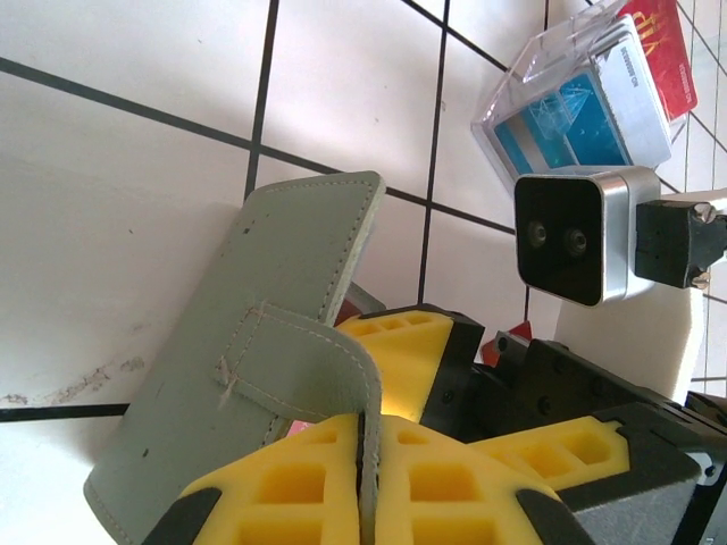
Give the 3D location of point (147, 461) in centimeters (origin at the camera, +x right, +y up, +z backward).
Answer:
(-5.8, -5.1, -12.1)

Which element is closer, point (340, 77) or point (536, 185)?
point (536, 185)

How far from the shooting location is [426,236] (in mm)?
237

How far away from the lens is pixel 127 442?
0.426 feet

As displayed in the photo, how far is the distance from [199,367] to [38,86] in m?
0.097

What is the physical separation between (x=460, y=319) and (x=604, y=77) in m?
0.179

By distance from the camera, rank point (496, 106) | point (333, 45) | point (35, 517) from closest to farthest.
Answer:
point (35, 517), point (333, 45), point (496, 106)

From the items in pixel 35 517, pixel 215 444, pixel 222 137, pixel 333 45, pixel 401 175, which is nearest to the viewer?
pixel 215 444

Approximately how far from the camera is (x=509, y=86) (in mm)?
271

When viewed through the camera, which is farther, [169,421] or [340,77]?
[340,77]

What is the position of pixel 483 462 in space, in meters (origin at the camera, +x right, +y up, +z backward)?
(0.019, -0.029, -0.070)

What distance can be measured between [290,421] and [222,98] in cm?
12.6

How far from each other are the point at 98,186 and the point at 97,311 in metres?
0.040

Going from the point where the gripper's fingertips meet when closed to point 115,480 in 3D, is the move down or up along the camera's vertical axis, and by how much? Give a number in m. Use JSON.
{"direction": "down", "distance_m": 0.024}

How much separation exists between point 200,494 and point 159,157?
0.126m

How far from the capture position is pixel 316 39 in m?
0.194

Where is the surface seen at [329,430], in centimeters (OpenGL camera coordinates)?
(-0.6, -2.9, -8.2)

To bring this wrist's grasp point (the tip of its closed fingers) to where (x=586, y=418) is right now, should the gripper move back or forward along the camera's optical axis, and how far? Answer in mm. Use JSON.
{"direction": "forward", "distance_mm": 18}

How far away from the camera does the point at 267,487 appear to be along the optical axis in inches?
2.67

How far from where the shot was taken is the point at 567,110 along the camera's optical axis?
24.6cm

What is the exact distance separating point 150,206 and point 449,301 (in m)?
0.158

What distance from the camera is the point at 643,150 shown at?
0.915 ft

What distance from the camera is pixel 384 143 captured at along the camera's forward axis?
21.8 cm

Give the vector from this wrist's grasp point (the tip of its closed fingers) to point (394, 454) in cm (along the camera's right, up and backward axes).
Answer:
(0.4, 0.5, 2.1)

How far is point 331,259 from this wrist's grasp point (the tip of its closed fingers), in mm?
44

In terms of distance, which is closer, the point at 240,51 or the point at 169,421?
the point at 169,421

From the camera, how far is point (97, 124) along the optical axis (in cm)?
14.3
